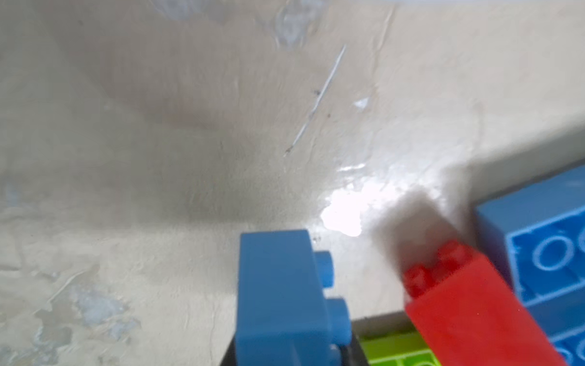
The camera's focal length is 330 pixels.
**Would the surface at (237, 95) be farther from the viewpoint than the blue brick @ (280, 335)? (yes/no)**
Yes.

**Along the viewing direction, how far away is the surface at (433, 20)?**
10.3 cm.

**Distance of the surface at (421, 227) from the lens?**
13.2 cm.

**How far are the surface at (421, 227) and the blue brick @ (280, 335) from each other?**
8.7 cm.

**please estimate depth for the surface at (568, 310)**
13.2 cm.

**Give me the depth of the surface at (502, 41).**
10.6 cm.

**From the camera, how far is the surface at (9, 73)?**
10.5 cm.

**From where this photo was taken, how far away is the surface at (142, 306)?**
14.3 cm.

